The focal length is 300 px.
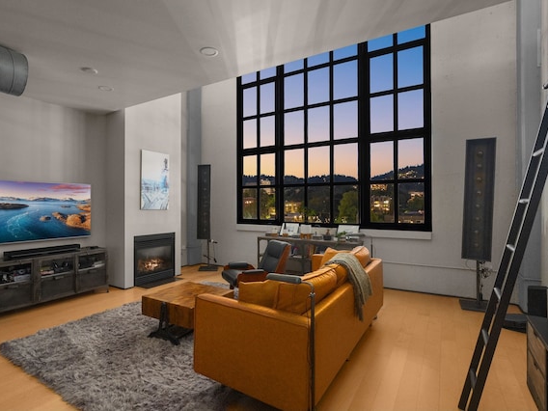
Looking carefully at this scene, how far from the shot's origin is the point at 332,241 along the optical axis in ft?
16.6

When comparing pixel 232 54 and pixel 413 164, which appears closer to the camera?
pixel 232 54

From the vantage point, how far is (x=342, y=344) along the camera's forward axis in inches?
92.2

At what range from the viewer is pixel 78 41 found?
2710 mm

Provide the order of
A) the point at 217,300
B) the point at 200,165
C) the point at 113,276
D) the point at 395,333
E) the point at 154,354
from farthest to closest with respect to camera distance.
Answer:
the point at 200,165 → the point at 113,276 → the point at 395,333 → the point at 154,354 → the point at 217,300

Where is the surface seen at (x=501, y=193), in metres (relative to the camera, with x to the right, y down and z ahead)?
(3.17, -0.17, 4.38)

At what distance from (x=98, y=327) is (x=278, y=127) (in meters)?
4.73

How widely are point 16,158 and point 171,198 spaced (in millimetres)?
2292

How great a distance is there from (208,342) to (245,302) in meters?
0.39

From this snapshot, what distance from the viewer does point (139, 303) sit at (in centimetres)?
404

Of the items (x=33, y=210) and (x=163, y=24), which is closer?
(x=163, y=24)

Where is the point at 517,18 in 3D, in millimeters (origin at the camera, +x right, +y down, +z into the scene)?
(3248, -2495, 4201)

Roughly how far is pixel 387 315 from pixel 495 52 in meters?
3.93

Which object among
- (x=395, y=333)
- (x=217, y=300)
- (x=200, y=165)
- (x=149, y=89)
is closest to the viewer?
(x=217, y=300)

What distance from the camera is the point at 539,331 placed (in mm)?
1990

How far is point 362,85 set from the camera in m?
5.44

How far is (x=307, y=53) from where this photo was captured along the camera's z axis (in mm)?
3028

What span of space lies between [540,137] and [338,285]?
5.59ft

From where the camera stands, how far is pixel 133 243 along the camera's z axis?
16.0 ft

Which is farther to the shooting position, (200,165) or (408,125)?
(200,165)

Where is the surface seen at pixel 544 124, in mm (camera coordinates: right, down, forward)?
(1753, -523, 2048)

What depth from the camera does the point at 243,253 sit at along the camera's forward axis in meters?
6.49

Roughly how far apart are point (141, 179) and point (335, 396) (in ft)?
13.9
